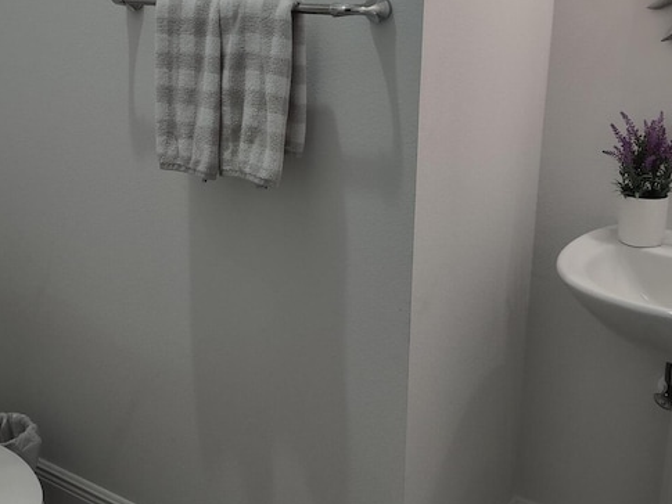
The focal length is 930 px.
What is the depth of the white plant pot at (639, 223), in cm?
184.7
